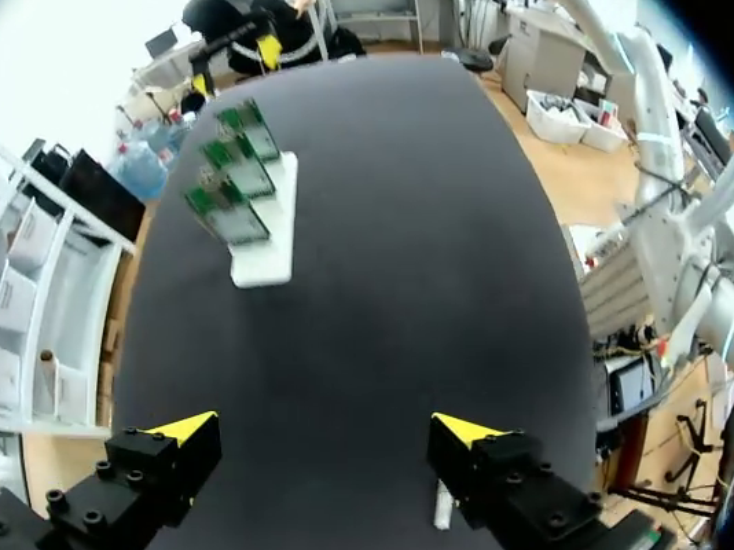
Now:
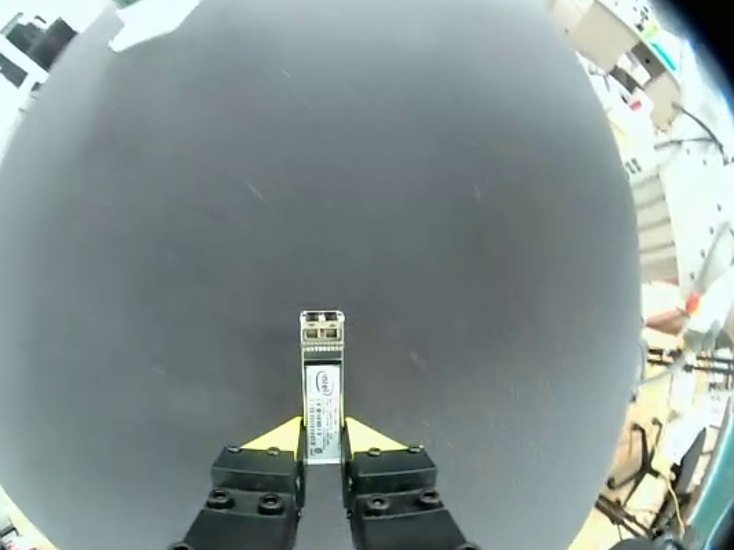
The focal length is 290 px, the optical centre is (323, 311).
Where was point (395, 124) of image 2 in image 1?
[456, 377]
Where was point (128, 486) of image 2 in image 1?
out of view
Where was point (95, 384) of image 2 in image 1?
[330, 515]
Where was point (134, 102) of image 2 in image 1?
[300, 358]
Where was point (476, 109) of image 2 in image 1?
[491, 348]
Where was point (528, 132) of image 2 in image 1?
[518, 347]
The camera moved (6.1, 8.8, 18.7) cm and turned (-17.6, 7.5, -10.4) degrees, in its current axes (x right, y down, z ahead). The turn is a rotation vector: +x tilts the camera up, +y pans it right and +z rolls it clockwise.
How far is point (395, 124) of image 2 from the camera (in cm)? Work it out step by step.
Match in image 1: (456, 377)
Lens distortion: too large to triangulate
Depth ≈ 11.1 cm
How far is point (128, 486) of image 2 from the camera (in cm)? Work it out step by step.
Match in image 1: out of view, so can't triangulate
Depth ≈ 11.1 cm
